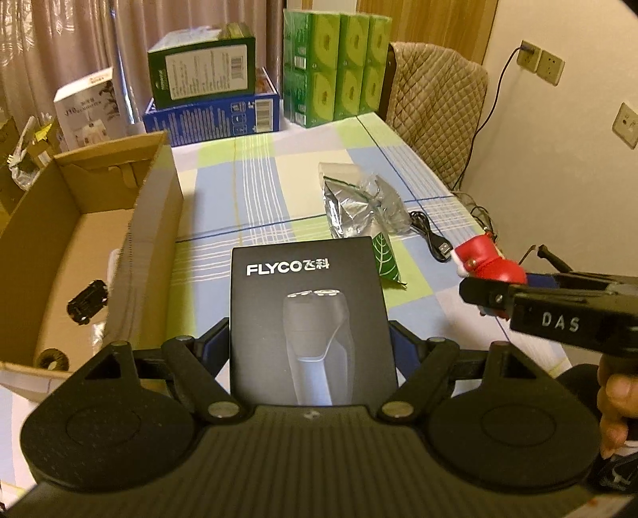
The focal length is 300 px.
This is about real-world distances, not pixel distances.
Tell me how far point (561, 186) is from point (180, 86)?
39.17 inches

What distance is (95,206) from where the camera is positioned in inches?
15.83

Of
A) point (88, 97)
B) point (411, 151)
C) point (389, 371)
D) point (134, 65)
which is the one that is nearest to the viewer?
point (389, 371)

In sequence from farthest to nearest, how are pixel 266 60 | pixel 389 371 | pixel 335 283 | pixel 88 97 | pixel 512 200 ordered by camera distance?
pixel 266 60, pixel 512 200, pixel 88 97, pixel 335 283, pixel 389 371

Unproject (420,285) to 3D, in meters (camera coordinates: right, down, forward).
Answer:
(0.142, 0.043, 0.369)

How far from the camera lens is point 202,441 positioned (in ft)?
0.158

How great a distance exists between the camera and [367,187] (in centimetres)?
41.5

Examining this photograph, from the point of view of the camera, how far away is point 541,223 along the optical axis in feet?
2.386

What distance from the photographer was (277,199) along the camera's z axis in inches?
18.12

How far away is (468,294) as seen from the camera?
183mm

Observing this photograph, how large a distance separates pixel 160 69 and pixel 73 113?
0.663ft

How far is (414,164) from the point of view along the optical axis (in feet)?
1.826

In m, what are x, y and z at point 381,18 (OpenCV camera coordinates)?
(0.157, -0.528, 0.503)

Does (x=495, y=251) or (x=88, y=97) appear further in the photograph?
(x=88, y=97)

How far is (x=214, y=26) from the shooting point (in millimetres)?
538

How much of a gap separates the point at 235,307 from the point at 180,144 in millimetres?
531

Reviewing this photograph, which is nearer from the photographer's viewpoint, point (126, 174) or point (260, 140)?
point (126, 174)

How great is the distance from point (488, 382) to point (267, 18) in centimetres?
157.7

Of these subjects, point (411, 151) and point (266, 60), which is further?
point (266, 60)

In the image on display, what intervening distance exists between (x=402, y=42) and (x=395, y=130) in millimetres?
267

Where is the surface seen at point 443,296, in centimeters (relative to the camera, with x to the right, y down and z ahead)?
(17.2, 5.7, 35.9)

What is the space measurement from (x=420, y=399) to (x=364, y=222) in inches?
13.02

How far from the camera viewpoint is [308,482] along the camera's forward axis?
0.131ft
